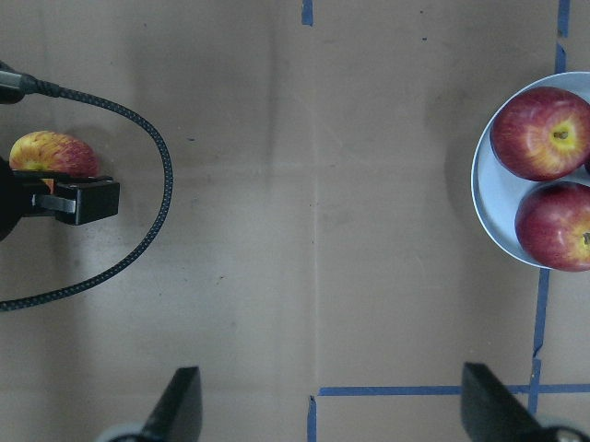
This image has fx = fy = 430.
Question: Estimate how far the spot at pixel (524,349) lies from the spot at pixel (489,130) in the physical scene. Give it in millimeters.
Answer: 227

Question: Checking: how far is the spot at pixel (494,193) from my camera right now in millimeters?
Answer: 404

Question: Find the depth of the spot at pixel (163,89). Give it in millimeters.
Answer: 405

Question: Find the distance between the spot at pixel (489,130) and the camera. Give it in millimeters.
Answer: 394

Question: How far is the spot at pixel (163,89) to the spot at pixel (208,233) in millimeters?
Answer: 144

